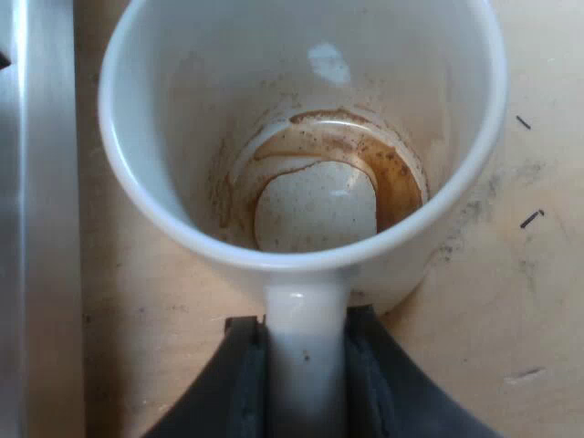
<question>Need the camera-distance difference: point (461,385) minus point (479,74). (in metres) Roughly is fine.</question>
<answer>0.06 m.</answer>
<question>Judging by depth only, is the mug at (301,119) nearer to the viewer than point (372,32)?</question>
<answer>No.</answer>
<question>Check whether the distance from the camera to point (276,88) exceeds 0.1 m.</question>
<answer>Yes.</answer>
